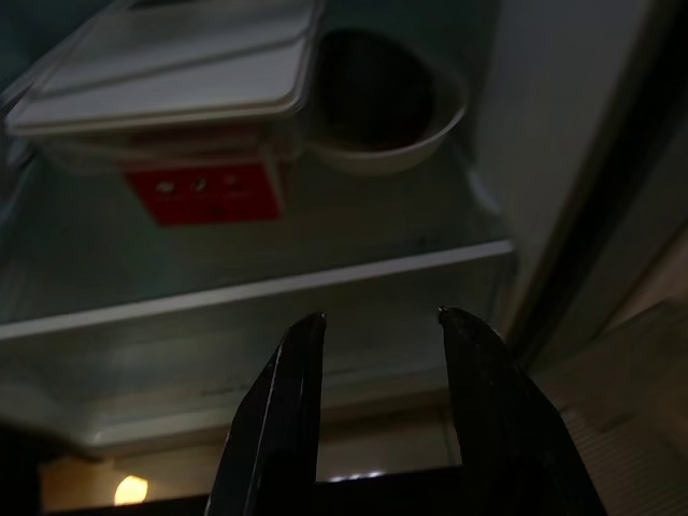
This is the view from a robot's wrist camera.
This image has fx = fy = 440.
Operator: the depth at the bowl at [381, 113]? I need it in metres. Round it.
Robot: Approx. 0.35 meters
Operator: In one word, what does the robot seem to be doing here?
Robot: Reaching
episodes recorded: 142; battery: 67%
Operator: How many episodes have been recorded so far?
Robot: 142 episodes
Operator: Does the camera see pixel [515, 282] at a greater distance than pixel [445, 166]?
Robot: No
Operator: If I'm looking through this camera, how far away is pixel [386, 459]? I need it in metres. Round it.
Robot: Approx. 0.52 meters
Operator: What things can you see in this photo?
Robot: I can see a plastic container with a pale lid, something red with white marks, a pale bowl with something dark in it, a shelf with a light front edge, and two dark gripper fingers.
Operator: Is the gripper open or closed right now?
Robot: The gripper is open, with a clear gap between its two fingers.
